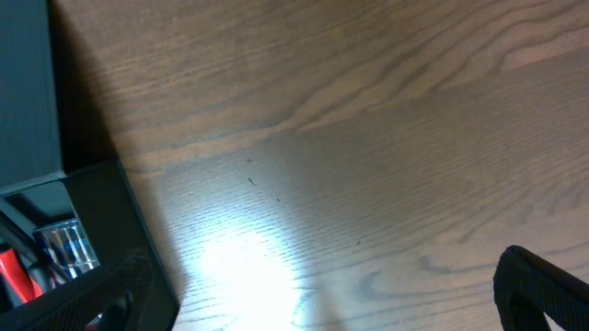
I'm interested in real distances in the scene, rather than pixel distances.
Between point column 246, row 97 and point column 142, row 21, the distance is 11.7 cm.
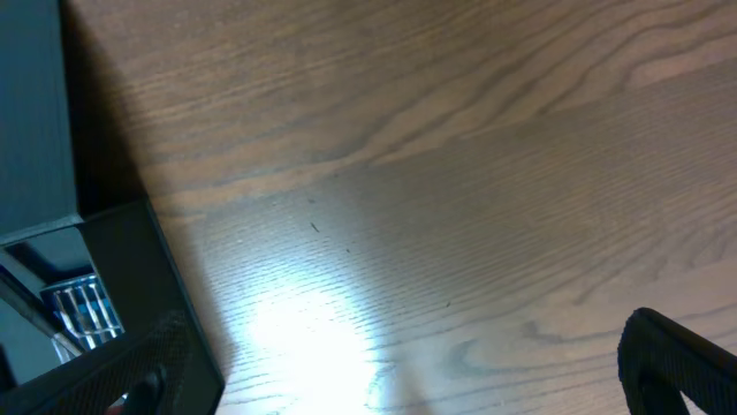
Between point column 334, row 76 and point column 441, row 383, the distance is 29.2 cm.
